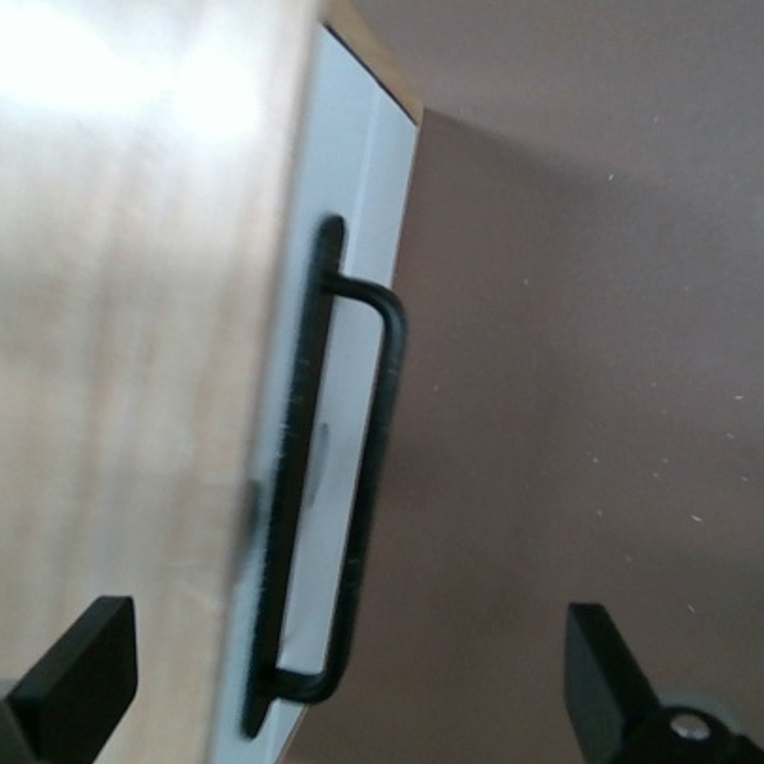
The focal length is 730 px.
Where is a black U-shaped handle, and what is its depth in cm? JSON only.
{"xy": [272, 681], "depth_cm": 26.5}
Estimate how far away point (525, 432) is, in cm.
41.4
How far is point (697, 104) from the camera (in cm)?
37.4
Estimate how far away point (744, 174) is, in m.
0.375
